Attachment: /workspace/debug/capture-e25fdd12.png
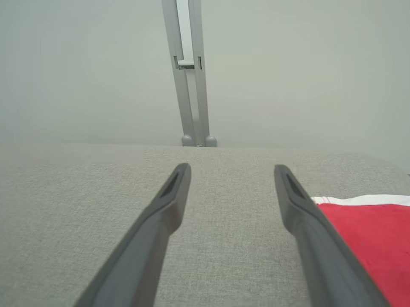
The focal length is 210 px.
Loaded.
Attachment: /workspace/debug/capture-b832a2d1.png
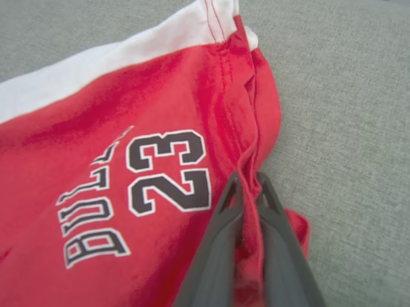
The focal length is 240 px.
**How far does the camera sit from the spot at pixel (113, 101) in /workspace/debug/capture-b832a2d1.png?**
5.2 inches

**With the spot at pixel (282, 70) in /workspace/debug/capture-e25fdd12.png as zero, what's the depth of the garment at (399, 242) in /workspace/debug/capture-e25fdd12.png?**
-16.9 inches

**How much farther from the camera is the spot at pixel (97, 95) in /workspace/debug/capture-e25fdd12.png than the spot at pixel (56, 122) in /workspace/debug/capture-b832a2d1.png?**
24.1 inches

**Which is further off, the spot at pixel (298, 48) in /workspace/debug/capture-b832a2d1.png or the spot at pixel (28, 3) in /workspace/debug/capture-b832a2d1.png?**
the spot at pixel (28, 3) in /workspace/debug/capture-b832a2d1.png

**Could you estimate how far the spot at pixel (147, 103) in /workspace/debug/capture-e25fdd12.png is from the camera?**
28.7 inches

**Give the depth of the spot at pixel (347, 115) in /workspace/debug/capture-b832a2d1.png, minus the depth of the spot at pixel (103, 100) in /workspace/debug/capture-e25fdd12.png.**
-25.1 inches

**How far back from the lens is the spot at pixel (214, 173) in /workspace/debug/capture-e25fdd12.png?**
14.4 inches

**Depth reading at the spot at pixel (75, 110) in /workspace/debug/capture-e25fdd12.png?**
31.2 inches

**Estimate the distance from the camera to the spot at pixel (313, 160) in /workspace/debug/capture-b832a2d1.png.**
4.3 inches

